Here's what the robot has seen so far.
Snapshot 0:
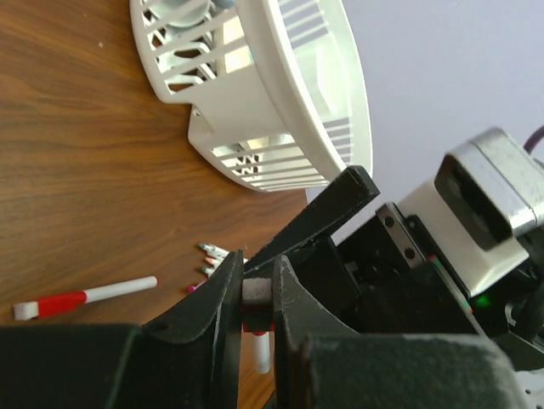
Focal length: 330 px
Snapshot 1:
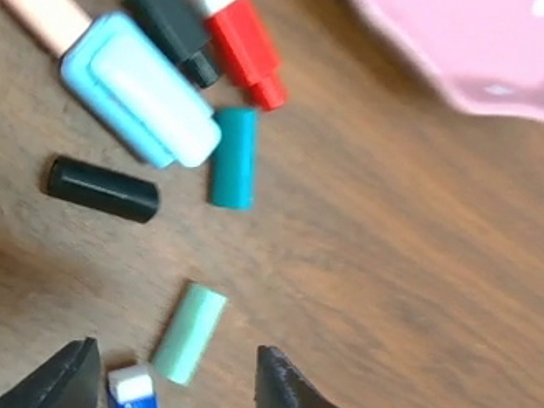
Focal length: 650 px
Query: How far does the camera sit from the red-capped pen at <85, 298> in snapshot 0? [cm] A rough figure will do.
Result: 23
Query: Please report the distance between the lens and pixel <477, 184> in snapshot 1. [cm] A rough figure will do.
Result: 26
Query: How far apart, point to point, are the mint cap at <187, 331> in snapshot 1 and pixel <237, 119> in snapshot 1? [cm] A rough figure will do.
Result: 7
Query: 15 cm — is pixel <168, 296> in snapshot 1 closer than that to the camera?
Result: nope
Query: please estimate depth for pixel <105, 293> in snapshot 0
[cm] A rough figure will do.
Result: 25
